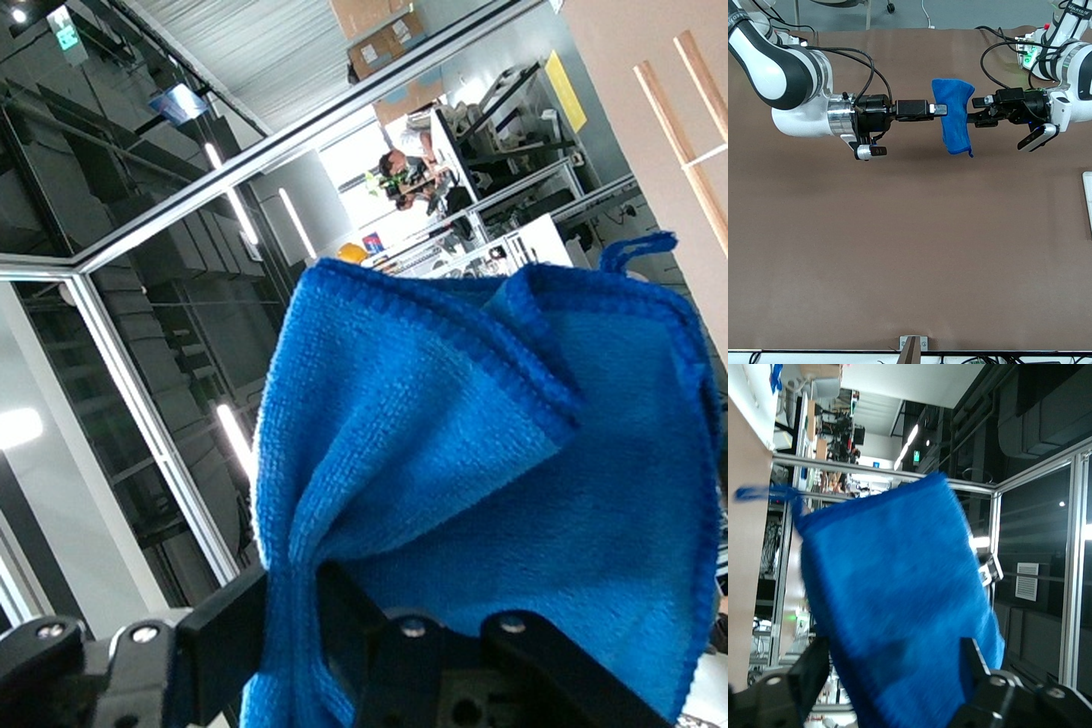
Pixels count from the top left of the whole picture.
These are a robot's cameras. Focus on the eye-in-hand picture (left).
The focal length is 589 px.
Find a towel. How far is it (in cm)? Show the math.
Location: (500, 470)
Endpoints: (255, 480), (717, 480)
Size in pixels = 717 − 255 = 462 px
Actual size ≈ 10.7 cm
Distance = focal length × actual size ÷ size in pixels = 589 × 10.7 ÷ 462 = 13.6 cm
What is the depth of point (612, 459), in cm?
13.7
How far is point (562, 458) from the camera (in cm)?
13.6
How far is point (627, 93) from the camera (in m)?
0.998
